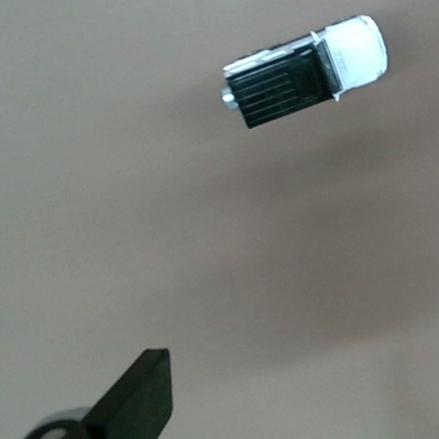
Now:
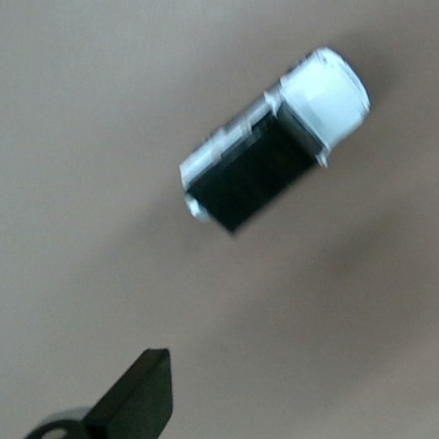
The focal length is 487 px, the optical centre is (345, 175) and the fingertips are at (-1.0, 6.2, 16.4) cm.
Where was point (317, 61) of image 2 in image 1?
[359, 22]
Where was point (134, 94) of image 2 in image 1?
out of view
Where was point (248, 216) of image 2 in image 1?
[266, 121]
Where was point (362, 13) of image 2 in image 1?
out of view
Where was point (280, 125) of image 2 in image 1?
[317, 58]
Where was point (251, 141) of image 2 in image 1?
[289, 63]
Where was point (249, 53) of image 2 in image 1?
out of view
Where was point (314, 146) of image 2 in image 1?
[334, 84]
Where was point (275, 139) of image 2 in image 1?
[309, 67]
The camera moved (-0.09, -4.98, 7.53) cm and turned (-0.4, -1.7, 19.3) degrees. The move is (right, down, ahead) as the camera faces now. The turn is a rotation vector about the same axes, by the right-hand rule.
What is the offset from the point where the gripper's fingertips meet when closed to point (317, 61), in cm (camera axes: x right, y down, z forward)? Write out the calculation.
In image 1: (359, 22)
Lens distortion: small
Corrected for the turn = (359, 22) rotated by (0.4, 1.7, -19.3) degrees = (321, 20)
Shift in y = 20 - 61 = -41 px
Pixels from centre = 20 - 175 = -155 px
Depth = (focal length · move down - pixels from centre · move ahead) / shift = (487 · (-4.98) - (-155) · 7.53) / (-41) = (-2425.26 - (-1167.15)) / (-41) = -1258.11 / (-41) = 30.7 cm
Right of the camera = (x - centre x) · depth / focal length = (317 - 345) · 30.7 / 487 = -1.8 cm
Down from the camera = (y - centre y) · depth / focal length = (61 - 175) · 30.7 / 487 = -7.2 cm
Offset = (right, down, depth) - fingertips = (-1.8, -7.2, 30.7) - (-1.0, 6.2, 16.4) = (-0.8, -13.4, 14.3) cm
Is that point where the fingertips would close? no
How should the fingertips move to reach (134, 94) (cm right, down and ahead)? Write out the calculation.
In image 1: out of view, so can't triangulate
Depth by eye ≈ 29.8 cm
Right of the camera = (x - centre x) · depth / focal length = (134 - 345) · 29.8 / 487 = -12.9 cm
Down from the camera = (y - centre y) · depth / focal length = (94 - 175) · 29.8 / 487 = -5.0 cm
Offset = (right, down, depth) - fingertips = (-12.9, -5.0, 29.8) - (-1.0, 6.2, 16.4) = (-11.9, -11.2, 13.4) cm
Is that point where the fingertips would close? no
